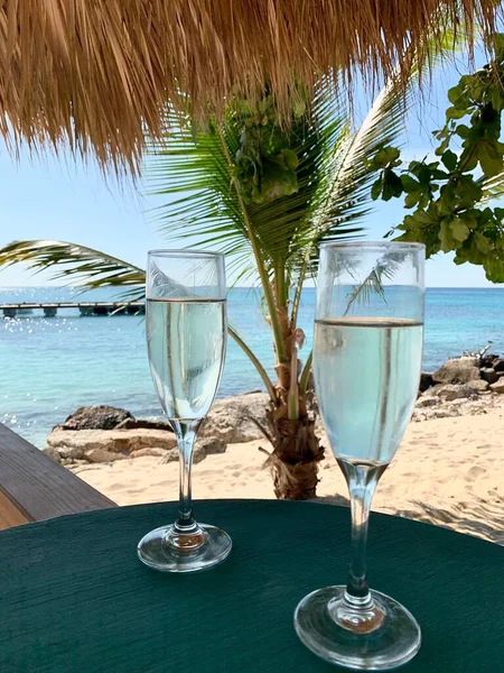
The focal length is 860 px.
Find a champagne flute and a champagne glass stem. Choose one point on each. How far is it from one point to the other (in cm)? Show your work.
Champagne flute: at (365, 431), depth: about 42.6 cm
Champagne glass stem: at (360, 524), depth: about 43.5 cm
Offset in the image plane: about 4.8 cm
Depth offset = 43.5 - 42.6 = 0.9 cm
Total distance = sqrt(offset in the image plane^2 + depth offset^2) = sqrt(4.8^2 + 0.9^2) = 4.9 cm
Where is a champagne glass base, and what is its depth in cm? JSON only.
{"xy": [356, 644], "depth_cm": 42.7}
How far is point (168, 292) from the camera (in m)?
0.518
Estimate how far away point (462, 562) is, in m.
0.524
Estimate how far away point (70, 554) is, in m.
0.530
